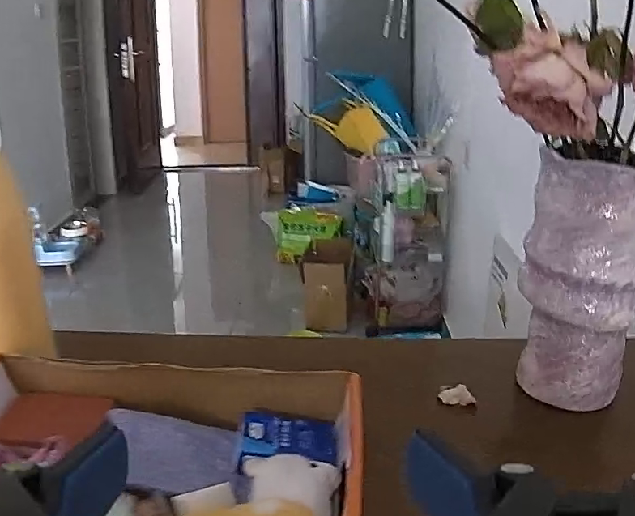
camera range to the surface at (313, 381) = 19.0 in
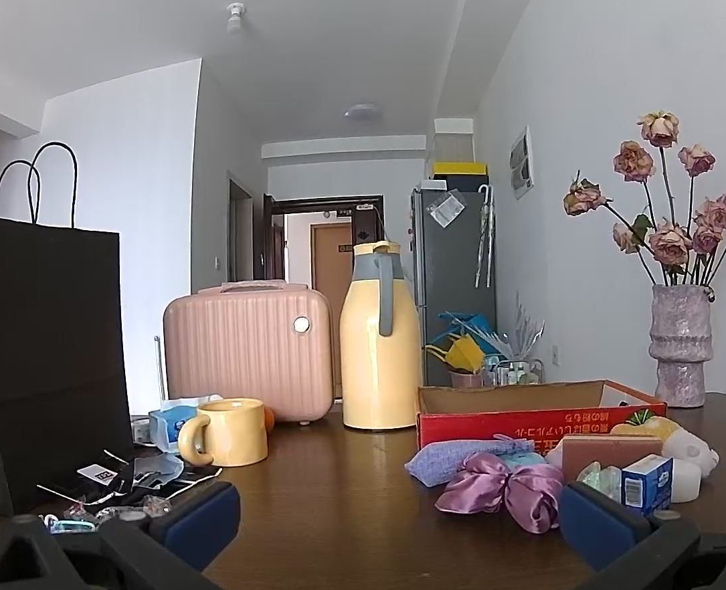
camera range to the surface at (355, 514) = 18.0 in
